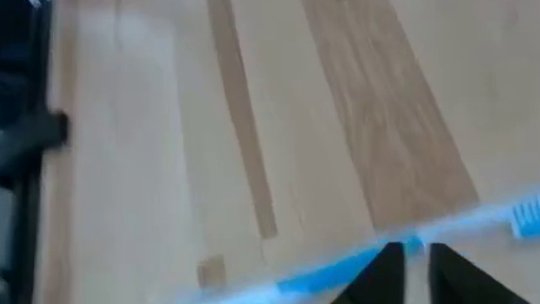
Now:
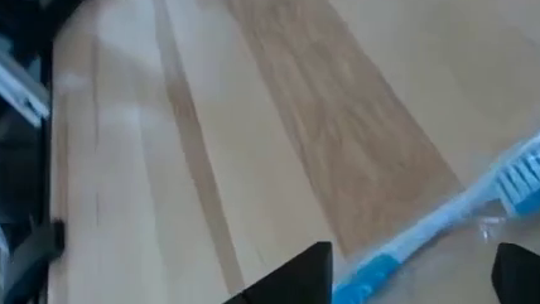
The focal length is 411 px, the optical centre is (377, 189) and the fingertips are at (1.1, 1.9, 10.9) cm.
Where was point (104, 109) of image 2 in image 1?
[126, 17]
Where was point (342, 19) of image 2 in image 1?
[401, 26]
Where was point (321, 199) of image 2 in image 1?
[358, 170]
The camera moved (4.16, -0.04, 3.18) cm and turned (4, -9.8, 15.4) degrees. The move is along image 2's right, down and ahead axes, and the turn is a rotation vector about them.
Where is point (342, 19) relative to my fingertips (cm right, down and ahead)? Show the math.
Same point in image 1: (401, 26)
Lens distortion: small
Corrected for the turn = (401, 26) rotated by (-4, 9.8, -15.4) degrees = (430, 46)
Disparity in x = 430 - 342 = 88 px
Pixels from centre = 430 - 377 = 53 px
Depth = (focal length × move right - pixels from centre × move ahead) / disparity = (411 × 4.16 - 53 × 3.18) / 88 = (1709.76 - 168.54) / 88 = 1541.22 / 88 = 17.5 cm
Right of the camera = (x - centre x) × depth / focal length = (342 - 377) × 17.5 / 411 = -1.5 cm
Down from the camera = (y - centre y) × depth / focal length = (19 - 189) × 17.5 / 411 = -7.2 cm
From the fingertips = (right, down, depth) - fingertips = (-1.5, -7.2, 17.5) - (1.1, 1.9, 10.9) = (-2.6, -9.1, 6.6) cm
Would closing now pinch that exact spot? no
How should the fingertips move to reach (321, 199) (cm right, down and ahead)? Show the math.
Same point in image 1: (358, 170)
Lens distortion: small
Corrected for the turn = (358, 170) rotated by (-4, 9.8, -15.4) degrees = (427, 195)
Disparity in x = 427 - 321 = 106 px
Pixels from centre = 427 - 377 = 50 px
Depth = (focal length × move right - pixels from centre × move ahead) / disparity = (411 × 4.16 - 50 × 3.18) / 106 = (1709.76 - 159) / 106 = 1550.76 / 106 = 14.6 cm
Right of the camera = (x - centre x) × depth / focal length = (321 - 377) × 14.6 / 411 = -2.0 cm
Down from the camera = (y - centre y) × depth / focal length = (199 - 189) × 14.6 / 411 = 0.4 cm
From the fingertips = (right, down, depth) - fingertips = (-2.0, 0.4, 14.6) - (1.1, 1.9, 10.9) = (-3.1, -1.5, 3.7) cm
Would closing now pinch that exact spot? no
